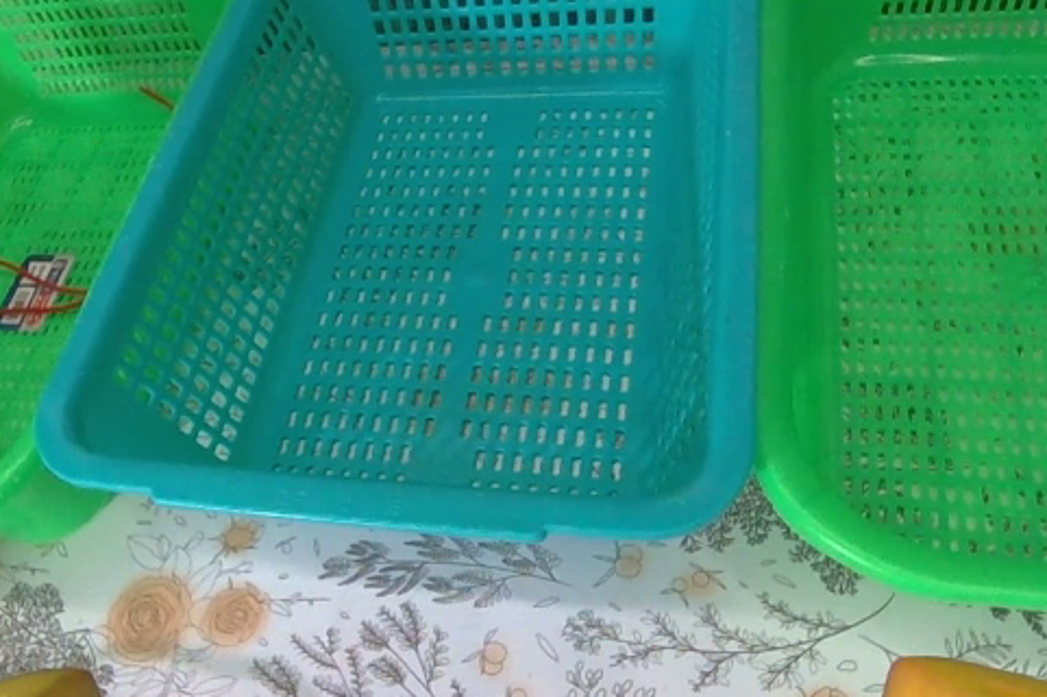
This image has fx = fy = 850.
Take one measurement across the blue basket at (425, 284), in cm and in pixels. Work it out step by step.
Real span ≈ 26.0 cm
Edge pixels: (133, 213), (756, 213)
Span in the image = 756 - 133 = 623 px
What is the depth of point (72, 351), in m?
0.337
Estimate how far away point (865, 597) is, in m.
0.336
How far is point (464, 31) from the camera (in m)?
0.503
